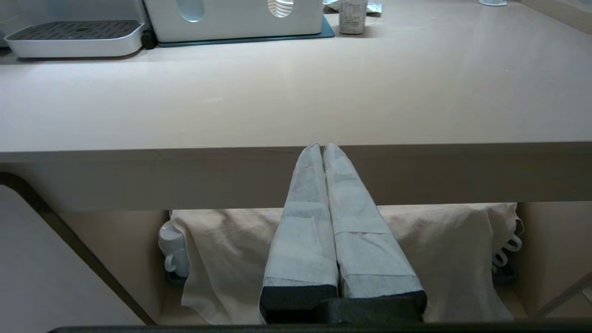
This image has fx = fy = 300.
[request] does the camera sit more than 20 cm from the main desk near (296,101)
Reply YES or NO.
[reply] YES
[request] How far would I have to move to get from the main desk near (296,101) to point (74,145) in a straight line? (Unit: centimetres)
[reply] They're about 24 cm apart.
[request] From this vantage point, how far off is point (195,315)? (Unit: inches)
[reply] It's 26 in away.
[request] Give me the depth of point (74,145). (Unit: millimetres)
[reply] Roughly 301 mm from the viewpoint.
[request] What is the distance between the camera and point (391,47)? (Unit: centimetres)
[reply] The camera is 48 cm from point (391,47).
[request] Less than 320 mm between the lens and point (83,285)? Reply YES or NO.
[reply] NO
